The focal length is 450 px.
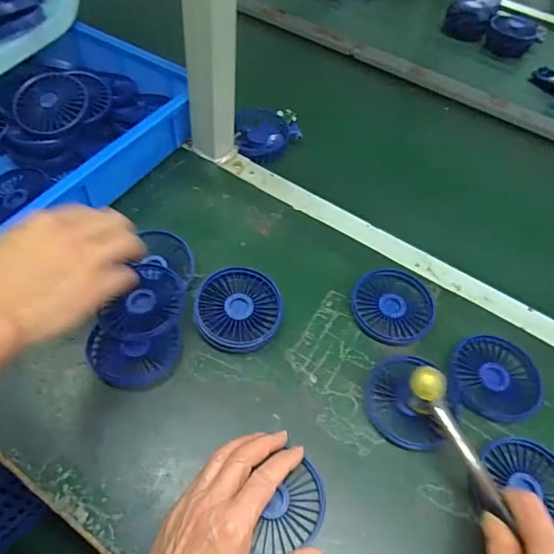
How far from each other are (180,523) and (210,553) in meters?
0.035

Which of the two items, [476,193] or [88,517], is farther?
[476,193]

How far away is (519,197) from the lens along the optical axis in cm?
82.5

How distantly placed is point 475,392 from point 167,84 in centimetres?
53.4

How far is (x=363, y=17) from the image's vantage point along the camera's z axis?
963 mm

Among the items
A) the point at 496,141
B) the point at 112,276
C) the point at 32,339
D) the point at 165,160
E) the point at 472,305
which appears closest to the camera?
the point at 32,339

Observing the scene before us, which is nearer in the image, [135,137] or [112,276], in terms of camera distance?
[112,276]

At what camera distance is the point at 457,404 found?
43.2 cm

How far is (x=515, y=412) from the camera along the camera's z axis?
1.422 feet

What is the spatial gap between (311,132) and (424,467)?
25.70 inches

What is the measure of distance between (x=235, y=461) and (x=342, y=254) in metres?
0.266

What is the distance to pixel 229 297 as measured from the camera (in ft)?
1.537

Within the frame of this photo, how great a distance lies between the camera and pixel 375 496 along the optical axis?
39.3cm

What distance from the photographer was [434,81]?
0.809 metres

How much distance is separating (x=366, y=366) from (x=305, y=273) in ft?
0.408

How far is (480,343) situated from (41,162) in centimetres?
54.4

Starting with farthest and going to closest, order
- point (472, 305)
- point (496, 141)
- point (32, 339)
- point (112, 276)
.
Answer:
point (496, 141) → point (472, 305) → point (112, 276) → point (32, 339)

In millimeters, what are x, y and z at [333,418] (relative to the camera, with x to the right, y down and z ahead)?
(53, 133, 430)

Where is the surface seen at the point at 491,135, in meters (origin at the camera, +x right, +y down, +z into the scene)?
(0.384, -0.254, 0.814)

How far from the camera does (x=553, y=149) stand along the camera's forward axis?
773 mm

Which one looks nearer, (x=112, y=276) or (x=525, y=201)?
(x=112, y=276)

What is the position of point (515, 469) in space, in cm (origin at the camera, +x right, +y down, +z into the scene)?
(21.2, 17.2, 40.5)

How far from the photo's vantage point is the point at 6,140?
1.871 feet
